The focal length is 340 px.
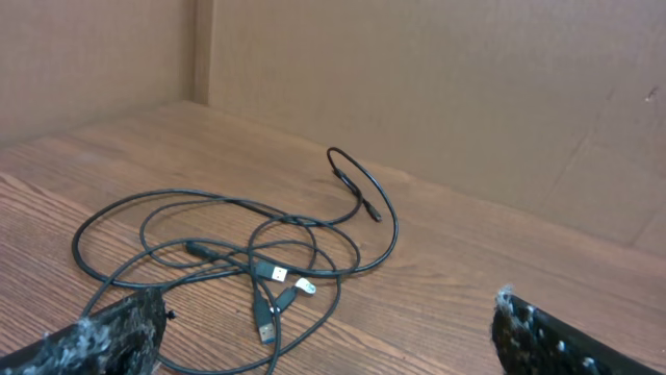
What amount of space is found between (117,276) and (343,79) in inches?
18.11

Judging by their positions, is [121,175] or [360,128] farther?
[360,128]

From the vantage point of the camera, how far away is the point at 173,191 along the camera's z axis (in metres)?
0.42

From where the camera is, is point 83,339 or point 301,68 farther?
point 301,68

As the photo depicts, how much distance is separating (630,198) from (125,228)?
2.317ft

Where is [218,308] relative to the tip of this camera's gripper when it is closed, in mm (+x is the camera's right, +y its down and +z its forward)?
(-99, 70, 196)

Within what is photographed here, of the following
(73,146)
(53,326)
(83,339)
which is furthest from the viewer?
(73,146)

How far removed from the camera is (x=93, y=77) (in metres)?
0.54

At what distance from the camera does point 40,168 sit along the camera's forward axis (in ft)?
1.35

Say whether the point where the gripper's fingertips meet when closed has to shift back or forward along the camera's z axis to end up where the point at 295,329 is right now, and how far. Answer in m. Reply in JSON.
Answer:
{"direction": "forward", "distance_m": 0.194}

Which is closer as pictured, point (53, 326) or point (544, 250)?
point (53, 326)

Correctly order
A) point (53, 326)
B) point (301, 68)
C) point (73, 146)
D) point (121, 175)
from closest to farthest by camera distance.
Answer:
point (53, 326), point (121, 175), point (73, 146), point (301, 68)

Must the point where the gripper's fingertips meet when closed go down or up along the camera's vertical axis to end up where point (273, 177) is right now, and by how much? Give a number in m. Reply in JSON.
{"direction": "up", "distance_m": 0.050}

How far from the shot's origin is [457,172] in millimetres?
599

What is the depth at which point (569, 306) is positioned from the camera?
389mm

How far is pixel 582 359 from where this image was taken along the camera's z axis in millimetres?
63

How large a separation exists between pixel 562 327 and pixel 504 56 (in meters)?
0.53

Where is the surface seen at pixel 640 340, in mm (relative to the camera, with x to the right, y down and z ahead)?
(334, 165, 366)

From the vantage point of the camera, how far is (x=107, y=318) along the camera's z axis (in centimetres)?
7.2

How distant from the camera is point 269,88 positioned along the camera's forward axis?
65.8cm

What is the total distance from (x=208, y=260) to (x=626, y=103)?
1.954ft

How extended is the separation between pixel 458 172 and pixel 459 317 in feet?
1.04

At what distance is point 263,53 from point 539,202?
561 mm

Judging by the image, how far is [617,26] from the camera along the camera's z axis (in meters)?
0.45

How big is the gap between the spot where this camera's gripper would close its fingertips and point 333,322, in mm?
226

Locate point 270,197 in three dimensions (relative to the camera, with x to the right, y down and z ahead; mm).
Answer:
(-87, 12, 463)

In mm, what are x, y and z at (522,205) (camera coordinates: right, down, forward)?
(328, 30, 584)
